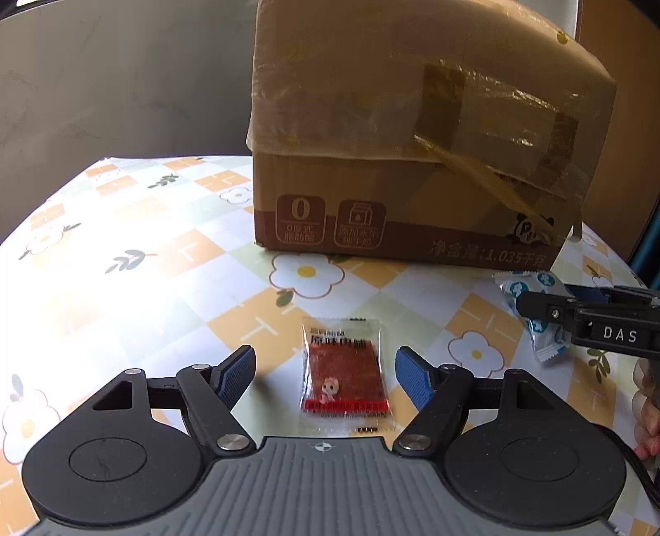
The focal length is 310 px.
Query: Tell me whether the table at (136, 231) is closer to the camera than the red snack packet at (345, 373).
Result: no
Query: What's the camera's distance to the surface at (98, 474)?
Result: Maybe 4.0 cm.
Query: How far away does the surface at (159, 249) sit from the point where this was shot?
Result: Roughly 22.3 cm.
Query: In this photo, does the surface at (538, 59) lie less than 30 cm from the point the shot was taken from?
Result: yes
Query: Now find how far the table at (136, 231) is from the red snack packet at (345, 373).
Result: They're about 22.0 cm apart.
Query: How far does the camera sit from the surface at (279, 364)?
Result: 15.9 cm, roughly.
